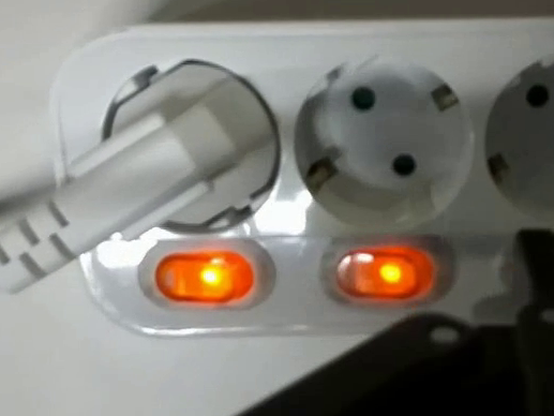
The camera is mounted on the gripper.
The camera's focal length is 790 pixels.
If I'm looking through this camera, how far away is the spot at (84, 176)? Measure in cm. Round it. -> 16 centimeters
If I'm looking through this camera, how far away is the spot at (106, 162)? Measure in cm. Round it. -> 16 centimeters
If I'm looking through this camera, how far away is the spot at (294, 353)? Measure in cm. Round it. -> 23 centimeters
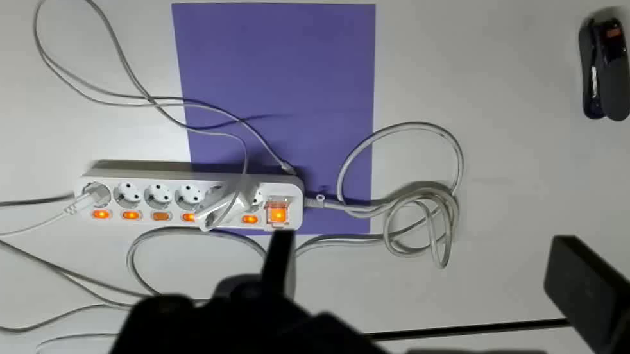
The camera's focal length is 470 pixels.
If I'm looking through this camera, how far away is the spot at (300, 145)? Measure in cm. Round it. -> 67 centimeters
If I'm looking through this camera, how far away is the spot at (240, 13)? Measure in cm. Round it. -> 61 centimeters
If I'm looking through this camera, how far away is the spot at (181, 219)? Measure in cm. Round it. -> 67 centimeters
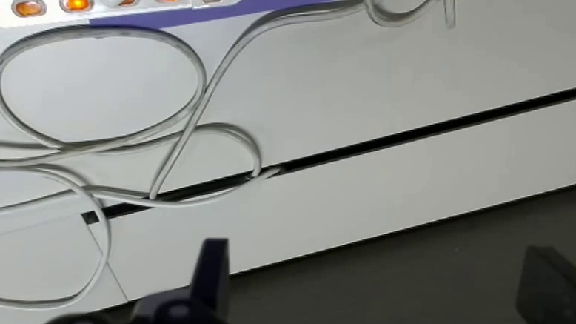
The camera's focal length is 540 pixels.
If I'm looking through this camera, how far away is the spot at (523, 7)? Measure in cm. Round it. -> 65 centimeters
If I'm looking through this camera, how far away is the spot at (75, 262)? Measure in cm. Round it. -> 72 centimeters
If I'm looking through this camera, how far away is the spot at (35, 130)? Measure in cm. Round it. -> 60 centimeters
